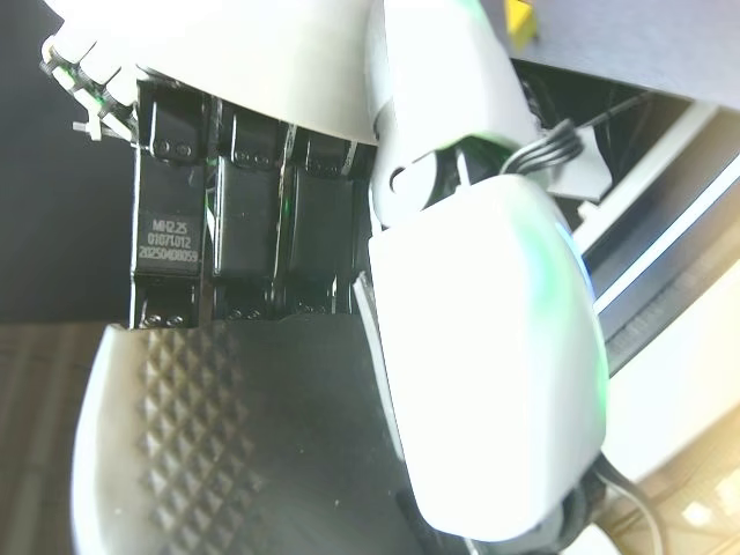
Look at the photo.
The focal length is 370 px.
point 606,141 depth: 81.3 centimetres.
